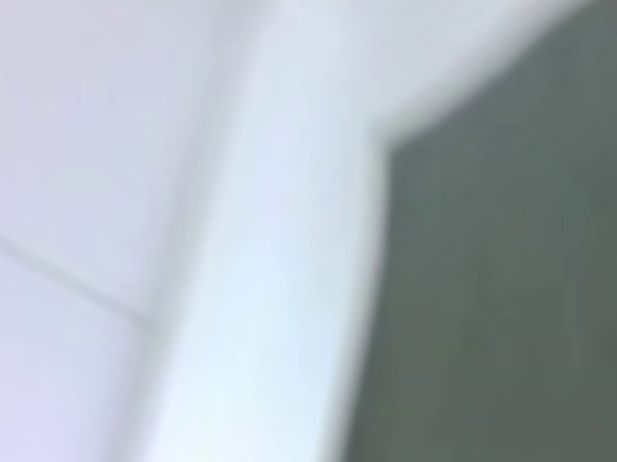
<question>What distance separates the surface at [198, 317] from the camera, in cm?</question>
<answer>76.3 cm</answer>
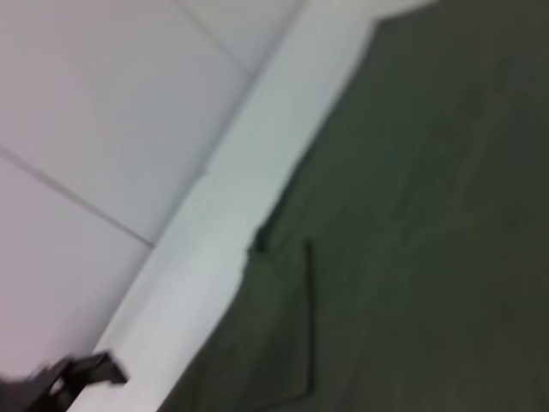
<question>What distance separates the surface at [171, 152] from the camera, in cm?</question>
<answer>94.6 cm</answer>
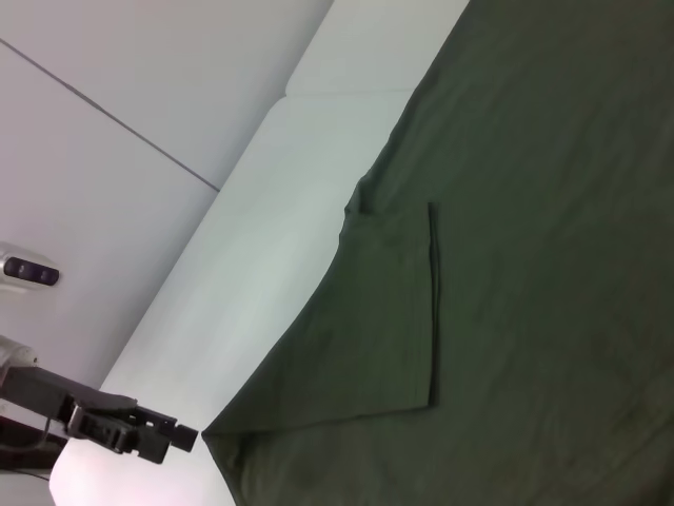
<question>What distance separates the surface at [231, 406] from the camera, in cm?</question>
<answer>55.0 cm</answer>
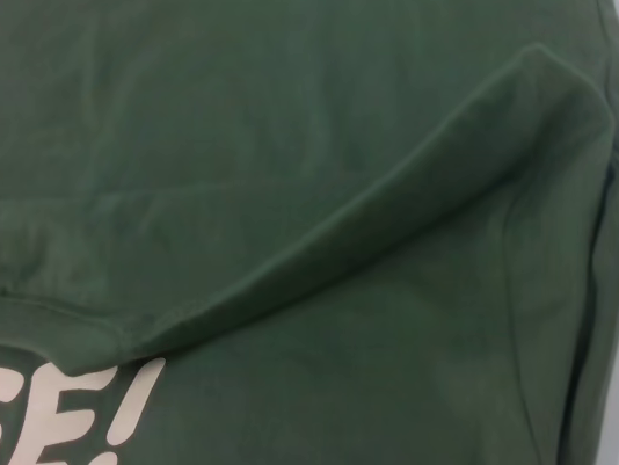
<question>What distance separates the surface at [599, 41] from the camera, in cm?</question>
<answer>29.2 cm</answer>
